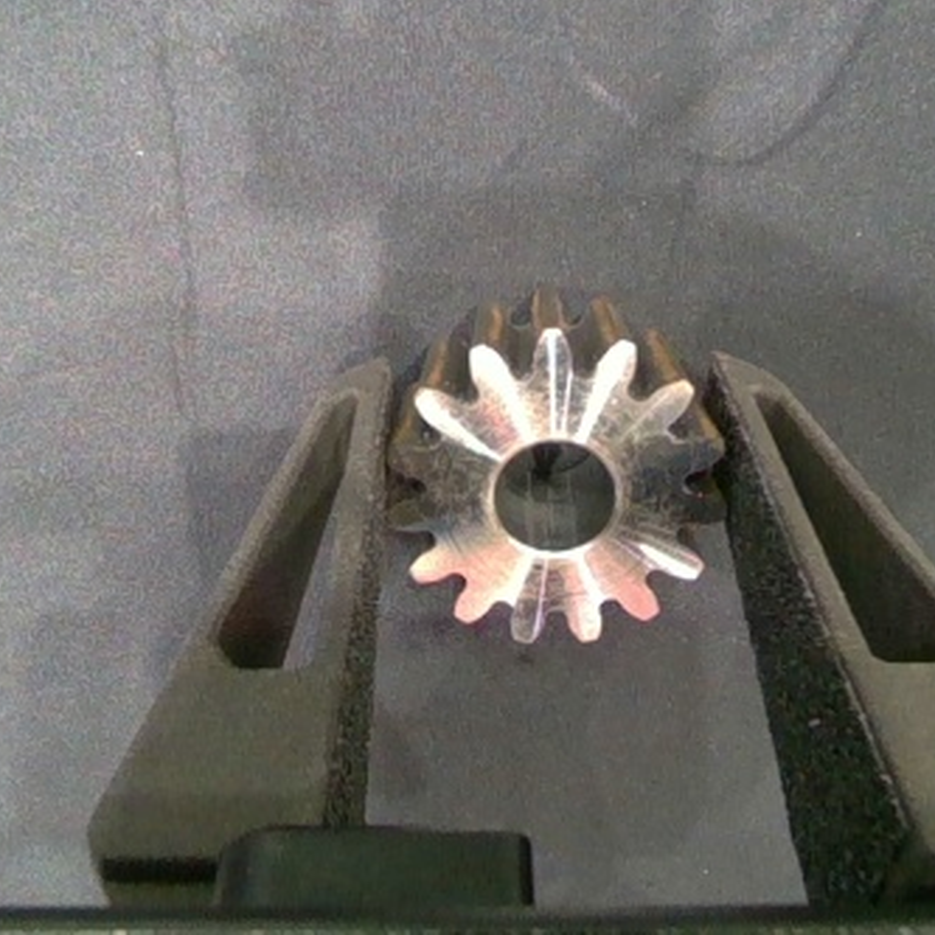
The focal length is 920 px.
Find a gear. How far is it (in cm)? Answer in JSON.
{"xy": [551, 459], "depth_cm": 11.6}
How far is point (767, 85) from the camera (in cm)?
11.6
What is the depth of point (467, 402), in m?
0.112
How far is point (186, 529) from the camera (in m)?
0.144
